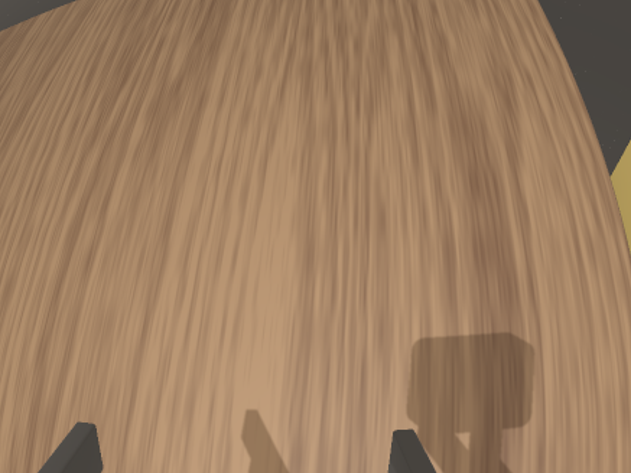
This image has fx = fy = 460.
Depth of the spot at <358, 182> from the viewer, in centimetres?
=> 33.5 centimetres
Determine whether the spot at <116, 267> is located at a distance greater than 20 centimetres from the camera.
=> yes
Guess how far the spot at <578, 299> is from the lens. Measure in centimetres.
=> 26.5 centimetres
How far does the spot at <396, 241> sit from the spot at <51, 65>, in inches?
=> 19.9 inches
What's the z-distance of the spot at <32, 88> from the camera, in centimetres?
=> 49.7 centimetres
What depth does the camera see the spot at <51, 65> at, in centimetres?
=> 51.3 centimetres
